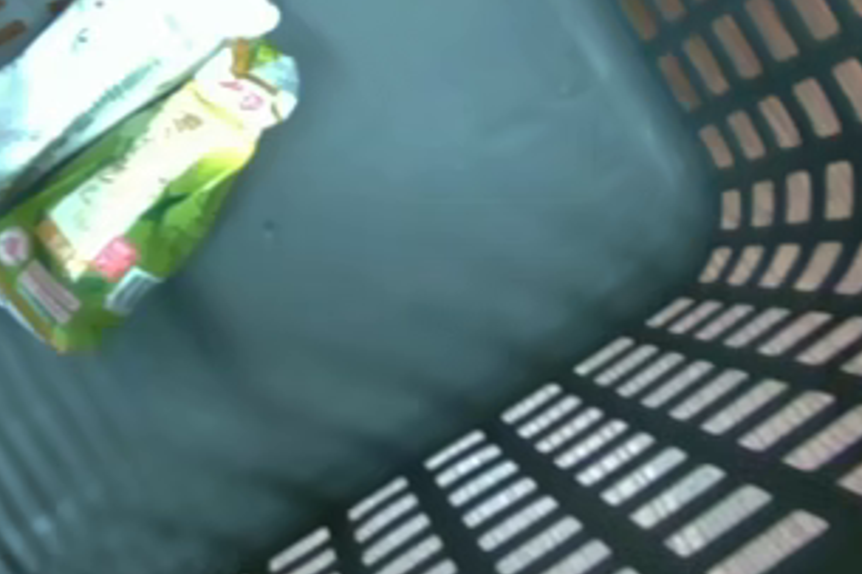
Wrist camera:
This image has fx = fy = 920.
Euclidean the basket at pixel (767, 238)–the packet at pixel (94, 238) - 10.0 inches
the packet at pixel (94, 238) width, estimated - 2.0 inches
the packet at pixel (94, 238) major axis length - 5.3 inches
